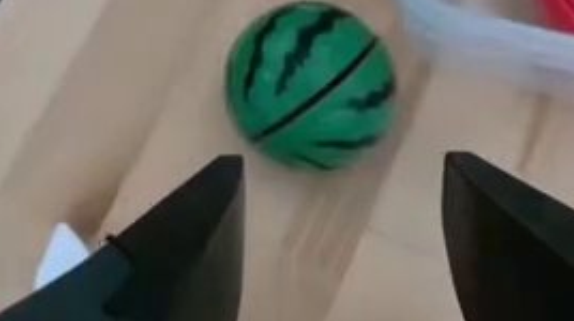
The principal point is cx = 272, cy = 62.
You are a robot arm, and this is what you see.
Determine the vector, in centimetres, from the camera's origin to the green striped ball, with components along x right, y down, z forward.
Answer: (1.2, 0.6, 22.6)
